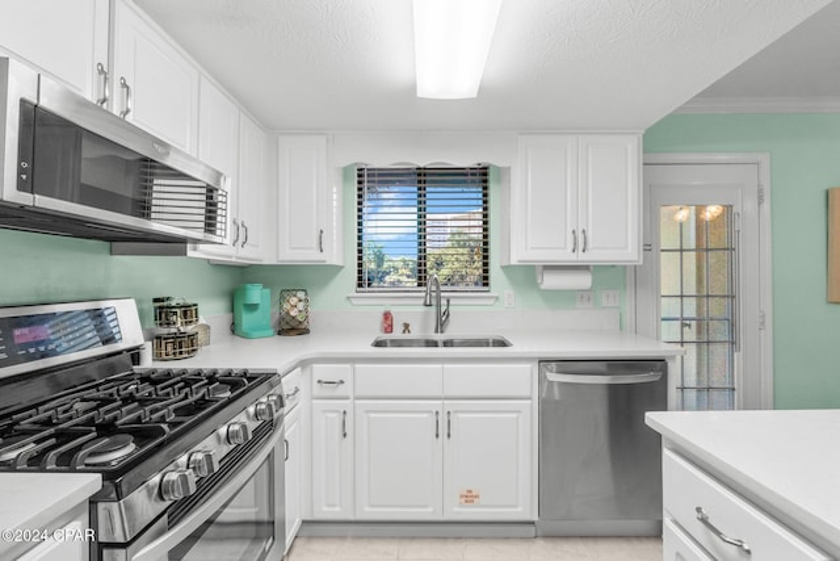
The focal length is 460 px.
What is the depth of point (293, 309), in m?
2.809
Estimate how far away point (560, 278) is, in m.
2.842
